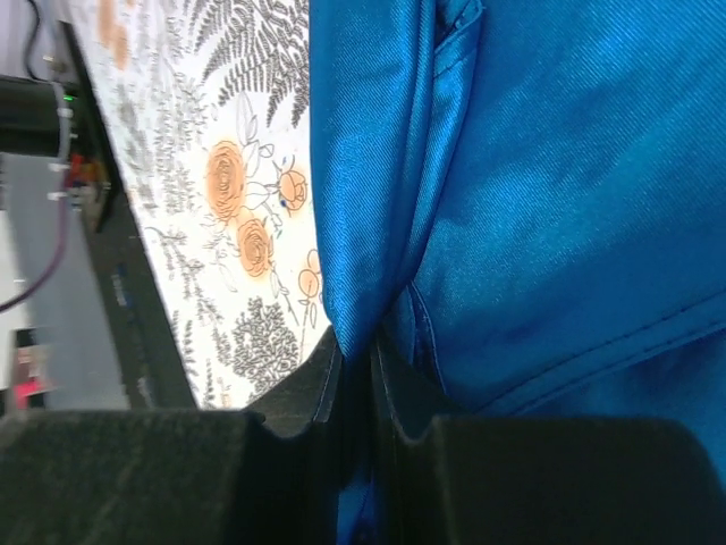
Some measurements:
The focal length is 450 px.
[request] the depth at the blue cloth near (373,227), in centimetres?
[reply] Around 11.9 centimetres
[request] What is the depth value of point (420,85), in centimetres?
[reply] Around 11.6 centimetres
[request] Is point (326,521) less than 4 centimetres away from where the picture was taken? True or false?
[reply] False
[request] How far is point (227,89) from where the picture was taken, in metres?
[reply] Around 0.213 metres
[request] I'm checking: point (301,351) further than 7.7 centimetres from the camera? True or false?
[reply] True
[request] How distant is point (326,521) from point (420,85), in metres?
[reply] Around 0.102 metres
